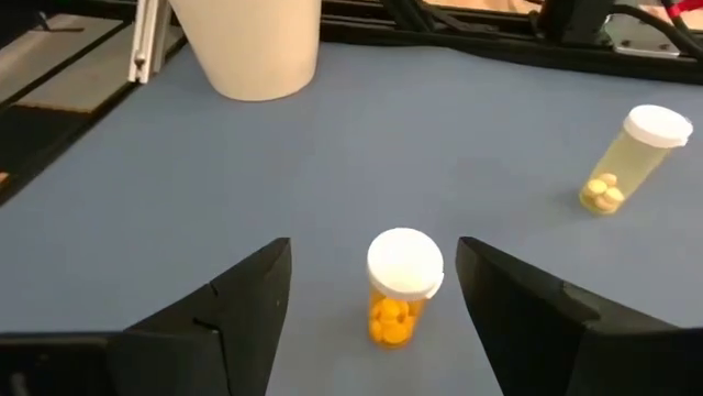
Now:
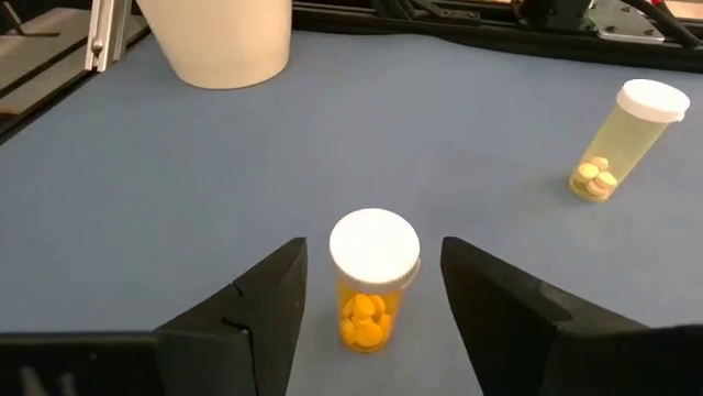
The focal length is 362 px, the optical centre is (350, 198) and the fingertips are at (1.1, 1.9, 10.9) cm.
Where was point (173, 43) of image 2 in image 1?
[208, 54]
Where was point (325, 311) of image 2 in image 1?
[355, 312]
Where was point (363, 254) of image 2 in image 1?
[392, 266]
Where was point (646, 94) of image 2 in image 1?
[651, 121]
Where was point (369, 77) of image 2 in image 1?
[392, 90]
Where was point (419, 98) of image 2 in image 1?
[438, 111]
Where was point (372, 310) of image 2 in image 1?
[397, 312]
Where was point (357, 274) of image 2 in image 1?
[388, 283]
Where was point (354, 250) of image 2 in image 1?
[385, 262]
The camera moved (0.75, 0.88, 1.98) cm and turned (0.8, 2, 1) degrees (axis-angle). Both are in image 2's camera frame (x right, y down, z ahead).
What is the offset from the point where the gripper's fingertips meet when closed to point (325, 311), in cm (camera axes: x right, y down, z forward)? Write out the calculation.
Same point in image 1: (355, 312)
Lens distortion: small
Without the rotation = (355, 312) rotated by (-0.8, -2, -1) degrees = (344, 318)
Parallax in x = 344 - 325 = 19 px
Pixels from centre = 344 - 350 = -6 px
Depth = (focal length × move right - pixels from centre × move ahead) / parallax = (362 × 0.75 - (-6) × 1.98) / 19 = (271.5 - (-11.88)) / 19 = 283.38 / 19 = 14.9 cm
Right of the camera = (x - centre x) × depth / focal length = (325 - 350) × 14.9 / 362 = -1.0 cm
Down from the camera = (y - centre y) × depth / focal length = (311 - 198) × 14.9 / 362 = 4.7 cm
Offset = (right, down, depth) - fingertips = (-1.0, 4.7, 14.9) - (1.1, 1.9, 10.9) = (-2.1, 2.8, 4.0) cm
Would closing now pinch that exact spot? no
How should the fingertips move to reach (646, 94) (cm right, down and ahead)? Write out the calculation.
Same point in image 1: (651, 121)
Lens distortion: small
Without the rotation = (651, 121) rotated by (-0.8, -2, -1) degrees = (628, 123)
Parallax in y = 123 - 94 = 29 px
Pixels from centre = 123 - 198 = -75 px
Depth = (focal length × move down - pixels from centre × move ahead) / parallax = (362 × 0.88 - (-75) × 1.98) / 29 = (318.56 - (-148.5)) / 29 = 467.06 / 29 = 16.1 cm
Right of the camera ≈ 13.4 cm
Down from the camera ≈ -4.7 cm
Offset = (right, down, depth) - fingertips = (13.4, -4.7, 16.1) - (1.1, 1.9, 10.9) = (12.3, -6.6, 5.2) cm
Would closing now pinch that exact spot? no
